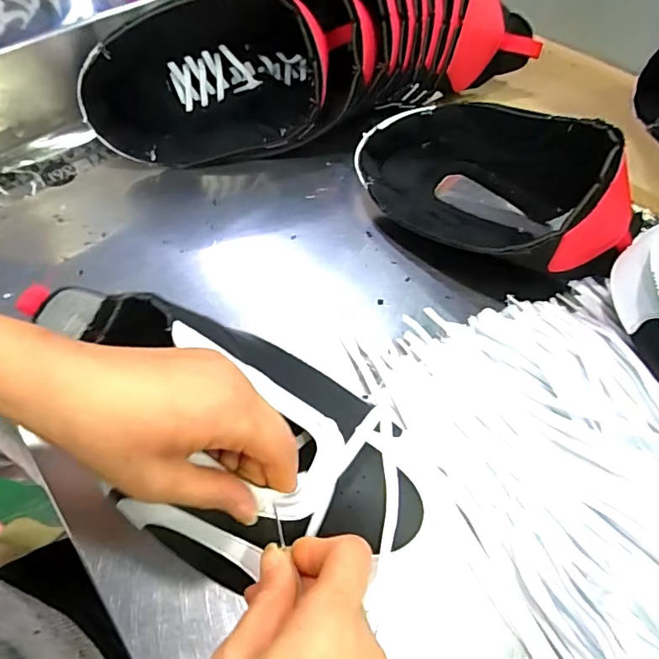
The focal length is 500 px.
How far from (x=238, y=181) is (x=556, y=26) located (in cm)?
46.4

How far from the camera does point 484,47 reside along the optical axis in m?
0.52

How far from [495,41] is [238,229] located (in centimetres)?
33.3

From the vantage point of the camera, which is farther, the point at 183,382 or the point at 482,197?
the point at 482,197

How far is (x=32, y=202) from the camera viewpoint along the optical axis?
50.9 cm

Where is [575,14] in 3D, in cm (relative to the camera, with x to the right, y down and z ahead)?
(31.0, -39.7, 63.2)

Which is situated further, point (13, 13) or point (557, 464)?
point (13, 13)

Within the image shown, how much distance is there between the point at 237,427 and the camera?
22.0cm

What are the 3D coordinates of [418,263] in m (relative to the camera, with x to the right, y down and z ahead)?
(0.077, -0.057, 0.433)

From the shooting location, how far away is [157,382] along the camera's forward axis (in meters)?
0.22

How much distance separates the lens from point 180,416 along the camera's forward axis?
0.703ft

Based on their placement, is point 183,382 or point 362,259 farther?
point 362,259

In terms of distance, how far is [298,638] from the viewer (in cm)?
18.2

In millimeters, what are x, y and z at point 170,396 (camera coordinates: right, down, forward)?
(-69, 29, 218)

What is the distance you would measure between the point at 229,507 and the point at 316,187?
34.4cm

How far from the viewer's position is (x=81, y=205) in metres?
0.51

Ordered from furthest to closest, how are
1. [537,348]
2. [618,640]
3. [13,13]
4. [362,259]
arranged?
[13,13]
[362,259]
[537,348]
[618,640]

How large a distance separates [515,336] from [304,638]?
9.36 inches

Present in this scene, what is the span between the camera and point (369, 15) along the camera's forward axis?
1.570ft

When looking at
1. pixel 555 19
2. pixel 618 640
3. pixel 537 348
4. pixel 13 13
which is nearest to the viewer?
pixel 618 640

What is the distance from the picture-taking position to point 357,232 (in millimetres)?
460

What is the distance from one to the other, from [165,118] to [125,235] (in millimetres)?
148

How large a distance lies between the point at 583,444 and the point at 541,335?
7.7 cm
